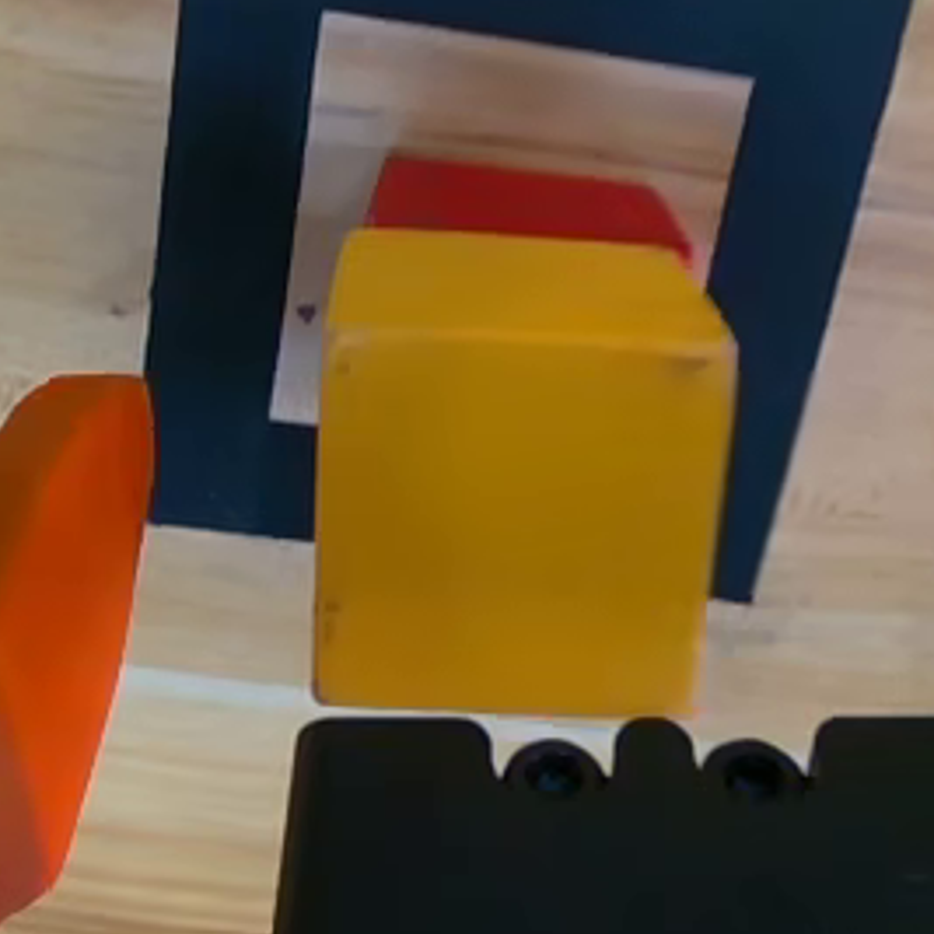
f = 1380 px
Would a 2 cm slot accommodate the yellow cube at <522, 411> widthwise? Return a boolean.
False

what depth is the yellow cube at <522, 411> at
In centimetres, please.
12.8

